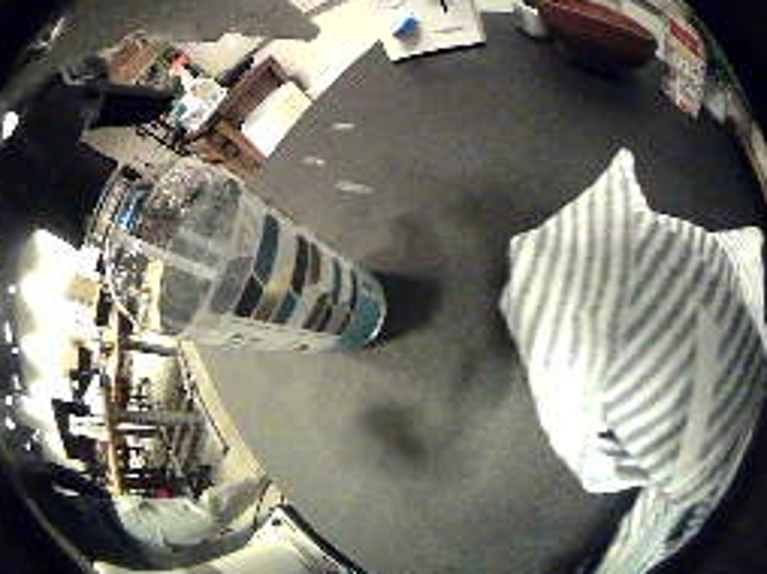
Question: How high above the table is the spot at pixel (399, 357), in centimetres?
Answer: 0.0cm

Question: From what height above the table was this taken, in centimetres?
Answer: 15.5cm

